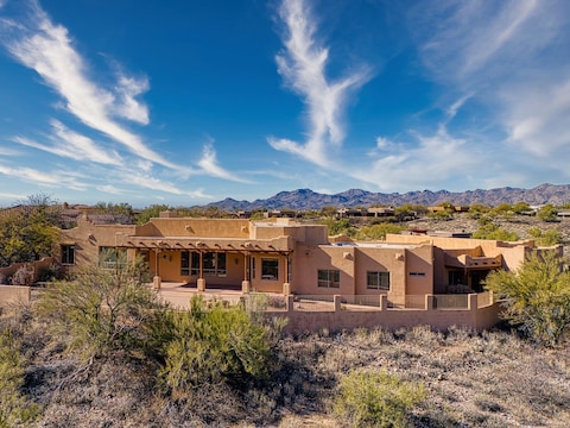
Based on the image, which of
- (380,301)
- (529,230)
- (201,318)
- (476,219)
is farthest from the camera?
(476,219)

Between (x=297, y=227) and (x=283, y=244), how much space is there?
1.66m

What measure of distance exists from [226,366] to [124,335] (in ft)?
15.0

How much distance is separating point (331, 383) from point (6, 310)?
661 inches

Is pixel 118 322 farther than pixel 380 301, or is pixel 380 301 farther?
pixel 380 301

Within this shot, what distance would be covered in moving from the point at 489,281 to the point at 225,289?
50.7 feet

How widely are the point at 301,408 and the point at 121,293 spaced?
8364 millimetres

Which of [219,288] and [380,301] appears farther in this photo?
[219,288]

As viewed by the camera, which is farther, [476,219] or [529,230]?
[476,219]

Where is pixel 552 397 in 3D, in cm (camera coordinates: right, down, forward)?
(1045, 725, 1553)

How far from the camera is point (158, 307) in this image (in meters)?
15.0

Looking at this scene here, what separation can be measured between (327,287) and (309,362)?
20.9ft

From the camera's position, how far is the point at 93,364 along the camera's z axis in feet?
46.7

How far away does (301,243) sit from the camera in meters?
22.3

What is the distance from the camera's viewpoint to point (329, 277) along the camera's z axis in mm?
21931

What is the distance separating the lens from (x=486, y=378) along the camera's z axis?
1643 cm

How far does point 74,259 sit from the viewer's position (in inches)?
967

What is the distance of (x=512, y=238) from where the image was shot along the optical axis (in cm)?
3510

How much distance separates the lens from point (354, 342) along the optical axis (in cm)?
1766

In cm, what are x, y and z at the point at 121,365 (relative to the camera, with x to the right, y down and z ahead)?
(-680, 631, 1443)

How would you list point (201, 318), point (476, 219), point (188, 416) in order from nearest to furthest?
point (188, 416)
point (201, 318)
point (476, 219)

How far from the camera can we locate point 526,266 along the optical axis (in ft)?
71.2

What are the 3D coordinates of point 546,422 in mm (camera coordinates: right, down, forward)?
(9307, 7499, 14118)
